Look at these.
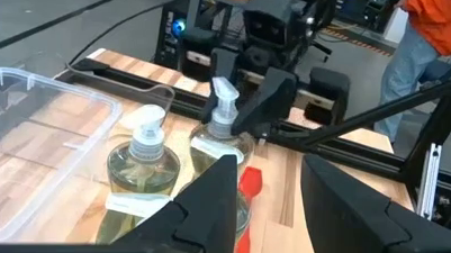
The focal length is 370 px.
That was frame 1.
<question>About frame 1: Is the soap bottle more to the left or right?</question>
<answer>left</answer>
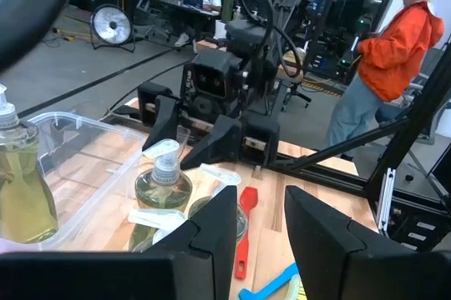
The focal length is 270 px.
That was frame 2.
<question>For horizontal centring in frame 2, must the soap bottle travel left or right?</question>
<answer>right</answer>
